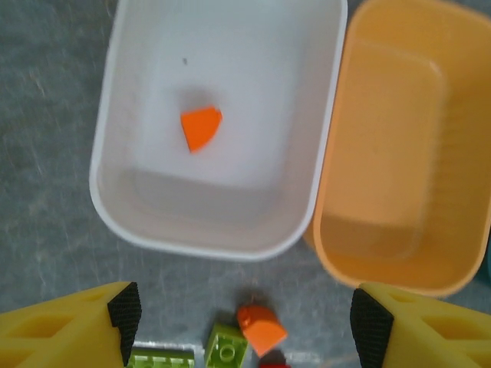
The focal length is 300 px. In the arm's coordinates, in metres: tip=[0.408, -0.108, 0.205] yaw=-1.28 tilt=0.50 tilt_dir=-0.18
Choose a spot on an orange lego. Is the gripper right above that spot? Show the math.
Orange lego: at (265, 333)
Spot straight below the gripper: (198, 222)
Error right in the image ≈ 0.054 m
Error up in the image ≈ -0.095 m
Image right, in the arm's axes = (cos(yaw), sin(yaw)) = (cos(-1.28), sin(-1.28)) = (0.287, -0.958)
Image up, in the arm's axes = (-sin(yaw), cos(yaw)) = (0.958, 0.287)
Move = error right × image right + error up × image up = 0.054 × (0.287, -0.958) + (-0.095) × (0.958, 0.287) = (-0.076, -0.079) m
Target = tip + move = (0.408, -0.108) + (-0.076, -0.079) = (0.332, -0.187) m
Distance to move = √((-0.076)² + (-0.079)²) = 0.110 m
Lined up (within 0.02 m)? 0.110 ≥ 0.02, so no
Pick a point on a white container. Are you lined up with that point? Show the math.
White container: at (258, 59)
Spot straight below the gripper: (198, 222)
Error right in the image ≈ 0.058 m
Error up in the image ≈ 0.152 m
Image right, in the arm's axes = (cos(yaw), sin(yaw)) = (cos(-1.28), sin(-1.28)) = (0.287, -0.958)
Image up, in the arm's axes = (-sin(yaw), cos(yaw)) = (0.958, 0.287)
Move = error right × image right + error up × image up = 0.058 × (0.287, -0.958) + 0.152 × (0.958, 0.287) = (0.162, -0.012) m
Target = tip + move = (0.408, -0.108) + (0.162, -0.012) = (0.570, -0.120) m
Distance to move = √(0.162² + (-0.012)²) = 0.162 m
Lined up (within 0.02 m)? 0.162 ≥ 0.02, so no
